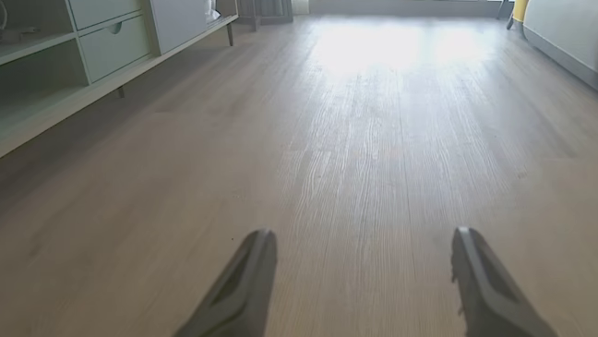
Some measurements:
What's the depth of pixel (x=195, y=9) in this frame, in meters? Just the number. 1.92
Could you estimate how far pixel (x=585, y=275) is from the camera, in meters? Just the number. 0.77
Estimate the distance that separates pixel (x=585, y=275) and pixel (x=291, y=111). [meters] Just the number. 1.09
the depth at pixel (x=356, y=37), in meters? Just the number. 2.56
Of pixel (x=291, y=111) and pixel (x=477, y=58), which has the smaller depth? pixel (x=291, y=111)
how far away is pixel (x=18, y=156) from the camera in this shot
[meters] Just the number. 1.41
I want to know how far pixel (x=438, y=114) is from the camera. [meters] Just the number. 1.50
